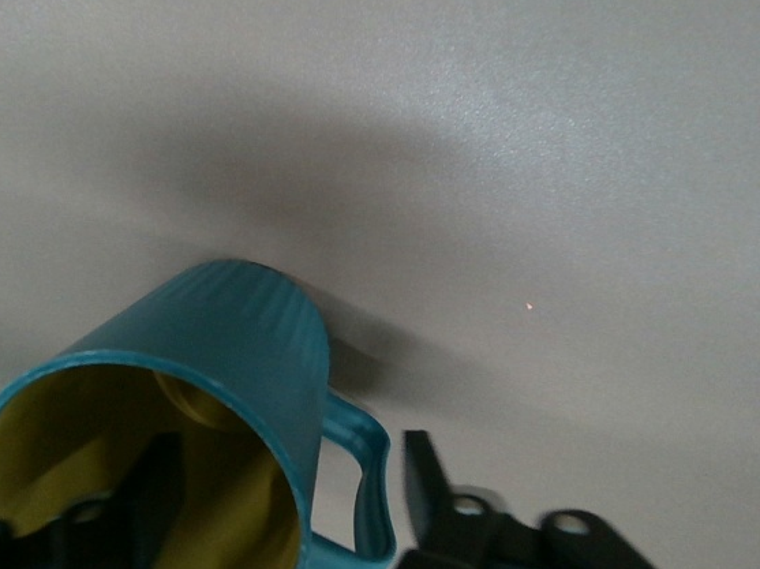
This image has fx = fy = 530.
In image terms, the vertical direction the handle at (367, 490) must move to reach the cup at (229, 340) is up.
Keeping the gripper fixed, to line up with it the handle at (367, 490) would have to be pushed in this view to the left.
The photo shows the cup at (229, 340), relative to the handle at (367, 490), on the left.
